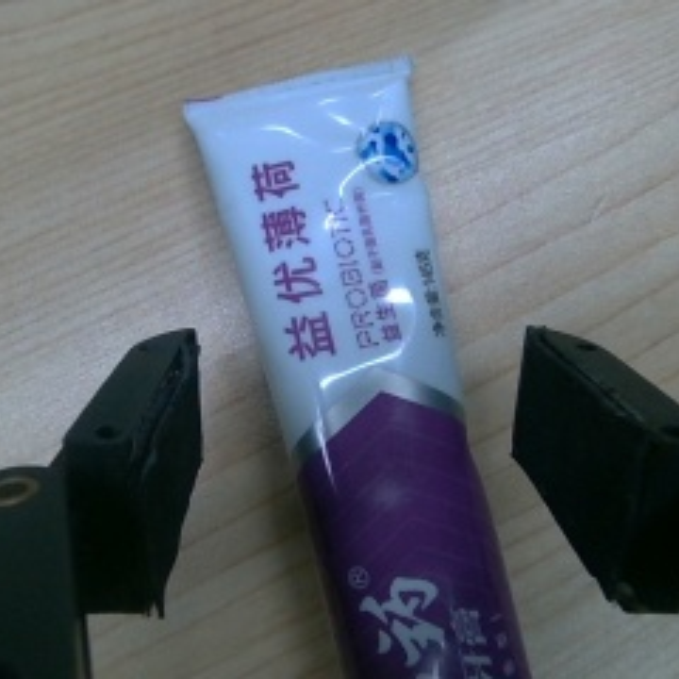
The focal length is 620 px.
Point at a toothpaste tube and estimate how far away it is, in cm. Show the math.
Position in the image: (309, 148)
Edge pixels: (277, 402), (454, 368)
Span in the image = √((454 − 277)² + (402 − 368)²) = 180 px
True span ≈ 3.2 cm
Depth = focal length × true span ÷ span in the image = 620 × 3.2 ÷ 180 = 11.0 cm
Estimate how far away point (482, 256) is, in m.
0.126
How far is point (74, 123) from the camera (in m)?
0.131
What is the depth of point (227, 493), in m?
0.124
